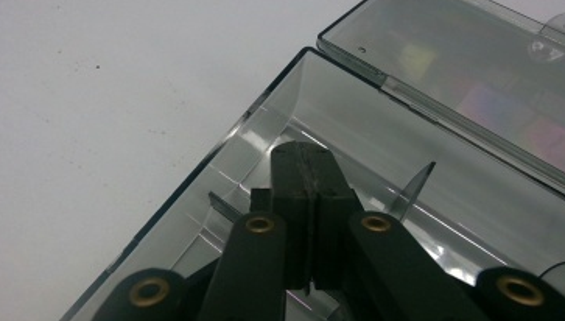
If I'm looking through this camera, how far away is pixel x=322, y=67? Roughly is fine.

13 cm from the camera.

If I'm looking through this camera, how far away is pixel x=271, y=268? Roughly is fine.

6 cm from the camera.

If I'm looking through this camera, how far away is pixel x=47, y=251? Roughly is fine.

13 cm from the camera.

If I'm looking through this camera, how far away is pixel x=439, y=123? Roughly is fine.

11 cm from the camera.

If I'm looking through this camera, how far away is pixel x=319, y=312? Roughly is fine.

13 cm from the camera.

